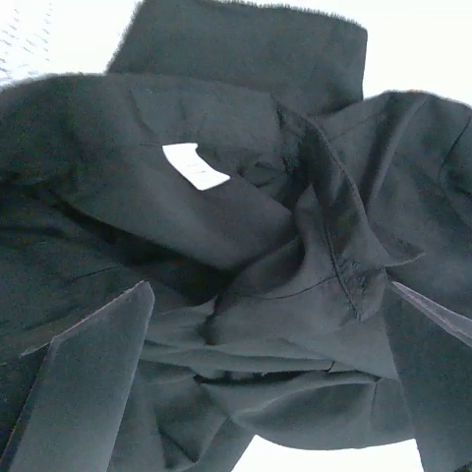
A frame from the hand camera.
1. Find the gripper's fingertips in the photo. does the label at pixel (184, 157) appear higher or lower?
The label at pixel (184, 157) is higher in the photo.
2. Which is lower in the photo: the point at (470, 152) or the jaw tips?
The jaw tips are lower in the photo.
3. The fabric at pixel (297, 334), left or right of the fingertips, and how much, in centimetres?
Maybe 1.6 cm right.
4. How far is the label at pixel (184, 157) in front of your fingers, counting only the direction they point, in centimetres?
Something like 9.4 cm.
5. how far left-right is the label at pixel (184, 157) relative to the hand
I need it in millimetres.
Approximately 47 mm left.
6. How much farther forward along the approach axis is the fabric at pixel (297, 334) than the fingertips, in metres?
That'd be 0.012 m.
